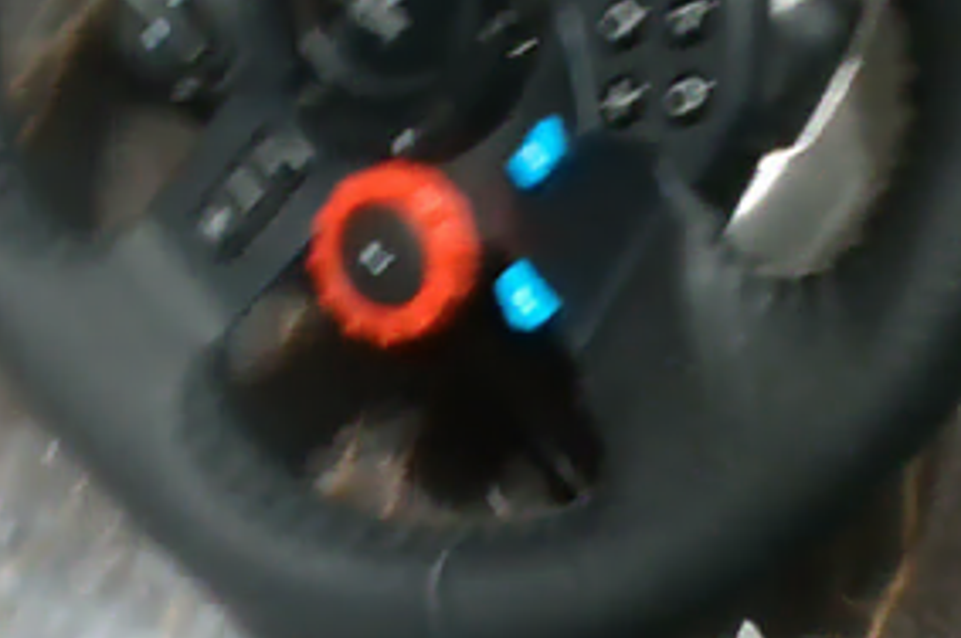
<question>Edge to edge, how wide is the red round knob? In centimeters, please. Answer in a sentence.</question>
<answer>It's about 3.8 centimetres across.</answer>
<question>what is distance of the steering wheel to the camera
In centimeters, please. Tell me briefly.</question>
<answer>Close to 29.9 centimetres.</answer>
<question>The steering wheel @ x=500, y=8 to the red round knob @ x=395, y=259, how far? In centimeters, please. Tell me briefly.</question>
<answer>Best guess: 5.4 centimetres.</answer>
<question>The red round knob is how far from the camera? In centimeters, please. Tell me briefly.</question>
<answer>Estimated at 31.2 centimetres.</answer>
